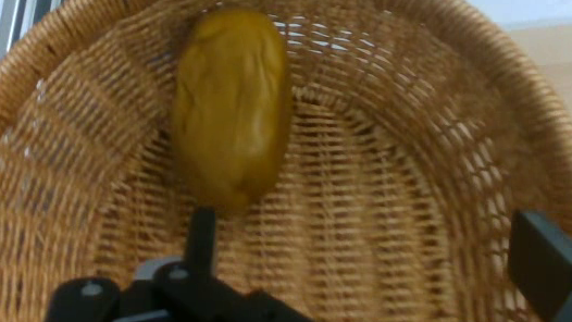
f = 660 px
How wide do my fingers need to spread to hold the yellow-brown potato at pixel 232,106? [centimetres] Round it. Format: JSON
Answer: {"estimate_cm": 5}
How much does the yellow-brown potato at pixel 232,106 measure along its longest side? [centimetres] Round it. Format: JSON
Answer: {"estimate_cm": 9}
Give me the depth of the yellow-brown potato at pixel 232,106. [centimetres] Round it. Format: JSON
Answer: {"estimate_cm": 27}
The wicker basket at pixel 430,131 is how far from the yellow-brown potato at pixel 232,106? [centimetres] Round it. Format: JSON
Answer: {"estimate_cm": 9}
